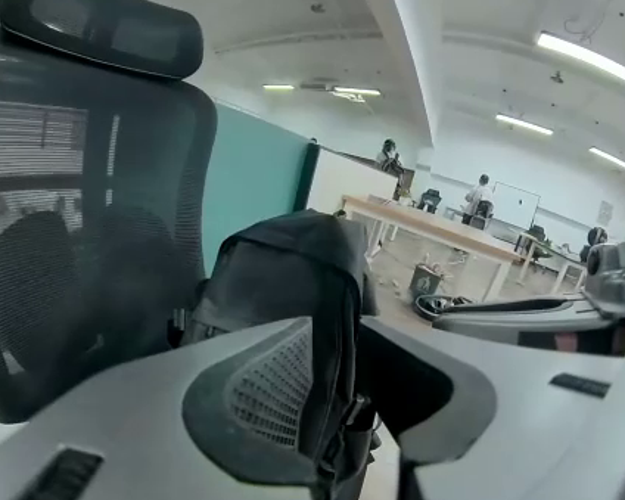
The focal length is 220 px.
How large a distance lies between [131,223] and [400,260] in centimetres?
274.1

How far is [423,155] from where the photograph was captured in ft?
15.57

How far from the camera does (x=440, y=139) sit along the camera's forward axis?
4481 mm

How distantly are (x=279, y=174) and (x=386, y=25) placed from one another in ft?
5.24

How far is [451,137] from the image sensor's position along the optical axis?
432.1 centimetres

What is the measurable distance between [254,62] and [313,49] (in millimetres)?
1907

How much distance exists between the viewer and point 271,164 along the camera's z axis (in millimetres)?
744

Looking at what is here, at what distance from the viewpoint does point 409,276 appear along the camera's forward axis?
228.0 centimetres

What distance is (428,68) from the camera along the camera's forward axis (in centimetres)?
200.3

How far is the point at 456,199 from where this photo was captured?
4702 mm

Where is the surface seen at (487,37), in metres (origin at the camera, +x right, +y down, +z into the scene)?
(2.470, -2.935, 1.704)

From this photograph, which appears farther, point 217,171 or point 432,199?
point 432,199

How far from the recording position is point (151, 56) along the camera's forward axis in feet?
0.83

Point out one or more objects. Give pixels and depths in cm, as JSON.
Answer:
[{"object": "bag", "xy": [283, 279], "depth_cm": 23.4}]

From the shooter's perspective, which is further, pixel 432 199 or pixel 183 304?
pixel 432 199

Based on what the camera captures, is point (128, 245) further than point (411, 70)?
No

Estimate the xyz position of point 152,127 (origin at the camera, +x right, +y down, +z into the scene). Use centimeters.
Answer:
(-28.8, -20.2, 31.3)

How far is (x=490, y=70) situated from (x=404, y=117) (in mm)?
2326
